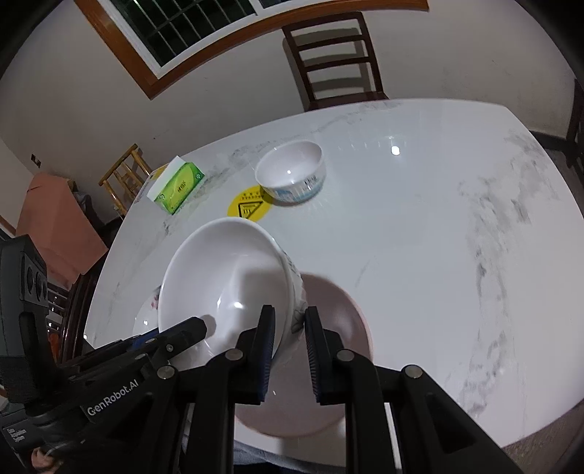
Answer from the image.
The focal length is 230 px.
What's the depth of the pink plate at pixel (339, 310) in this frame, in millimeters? 179
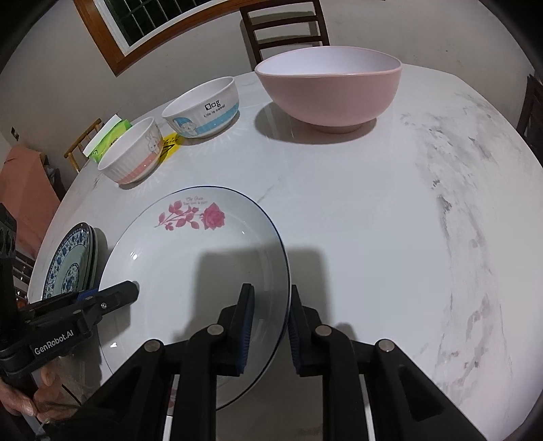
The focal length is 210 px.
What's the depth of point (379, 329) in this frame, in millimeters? 103
